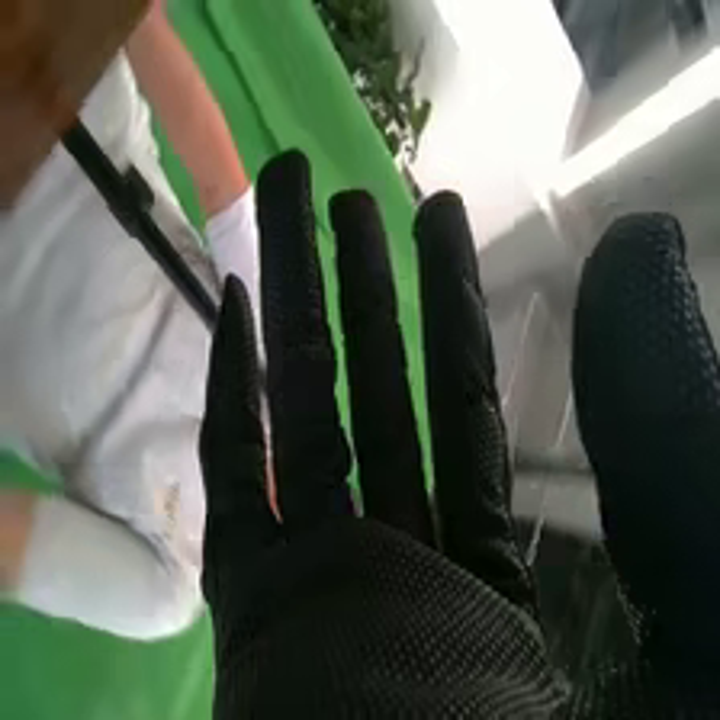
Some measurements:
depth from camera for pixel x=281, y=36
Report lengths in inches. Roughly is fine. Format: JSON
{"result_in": 52}
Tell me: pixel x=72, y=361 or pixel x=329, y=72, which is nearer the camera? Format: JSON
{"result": "pixel x=72, y=361"}
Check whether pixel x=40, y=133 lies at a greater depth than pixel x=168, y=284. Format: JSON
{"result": false}
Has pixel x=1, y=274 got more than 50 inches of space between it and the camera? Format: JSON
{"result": false}
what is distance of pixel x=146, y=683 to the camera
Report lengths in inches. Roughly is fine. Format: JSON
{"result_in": 43}
